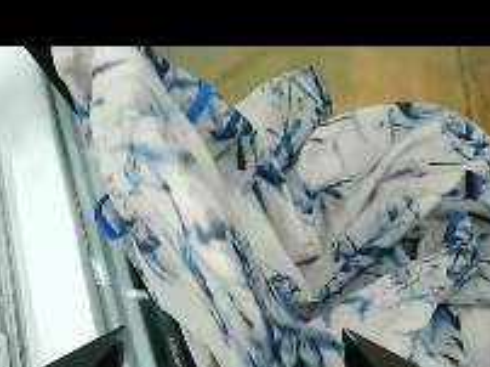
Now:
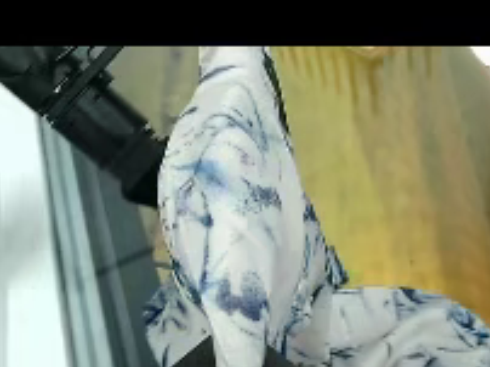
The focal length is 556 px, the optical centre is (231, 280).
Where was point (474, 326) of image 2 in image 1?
[472, 136]
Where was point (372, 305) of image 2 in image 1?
[366, 129]
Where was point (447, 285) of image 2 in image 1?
[448, 96]
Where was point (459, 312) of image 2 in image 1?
[456, 122]
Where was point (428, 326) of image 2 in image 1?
[422, 143]
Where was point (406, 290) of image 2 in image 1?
[402, 105]
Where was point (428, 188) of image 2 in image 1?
out of view
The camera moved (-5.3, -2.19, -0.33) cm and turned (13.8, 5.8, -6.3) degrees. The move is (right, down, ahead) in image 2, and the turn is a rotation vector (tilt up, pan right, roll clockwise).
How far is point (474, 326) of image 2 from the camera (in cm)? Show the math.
In image 1: (472, 136)
Lens distortion: small
Without the rotation = (472, 136) rotated by (-13.8, -5.8, 6.3) degrees = (409, 298)
Shift in x = 409 - 474 = -65 px
Pixels from centre = 409 - 231 = 178 px
Depth = (focal length × move right - pixels from centre × move ahead) / shift = (556 × (-5.3) - 178 × (-0.33)) / (-65) = (-2946.8 - (-58.74)) / (-65) = -2888.06 / (-65) = 44.4 cm
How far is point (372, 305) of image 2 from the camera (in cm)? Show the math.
In image 1: (366, 129)
Lens distortion: small
Without the rotation = (366, 129) rotated by (-13.8, -5.8, 6.3) degrees = (312, 280)
Shift in x = 312 - 372 = -60 px
Pixels from centre = 312 - 231 = 81 px
Depth = (focal length × move right - pixels from centre × move ahead) / shift = (556 × (-5.3) - 81 × (-0.33)) / (-60) = (-2946.8 - (-26.73)) / (-60) = -2920.07 / (-60) = 48.7 cm
